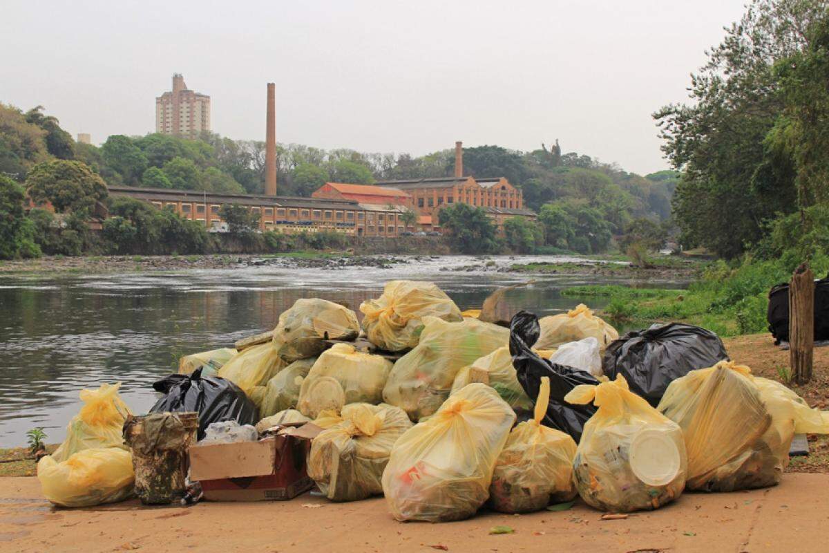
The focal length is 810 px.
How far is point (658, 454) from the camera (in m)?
3.547
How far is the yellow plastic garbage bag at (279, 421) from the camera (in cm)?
493.8
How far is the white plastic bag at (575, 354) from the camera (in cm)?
506.2
